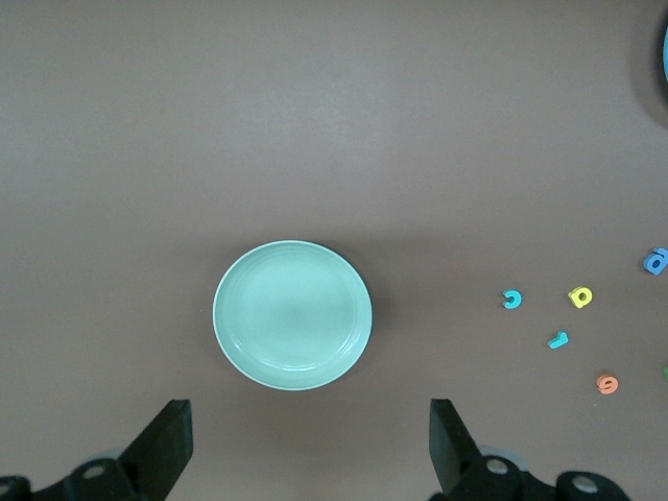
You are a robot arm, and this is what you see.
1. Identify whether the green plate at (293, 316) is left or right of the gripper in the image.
Left
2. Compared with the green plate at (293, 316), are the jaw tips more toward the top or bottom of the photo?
Bottom
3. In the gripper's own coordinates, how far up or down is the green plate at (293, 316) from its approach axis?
4.9 cm down
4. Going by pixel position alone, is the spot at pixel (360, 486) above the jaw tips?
No
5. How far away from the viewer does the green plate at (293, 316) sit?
Approx. 52.5 cm
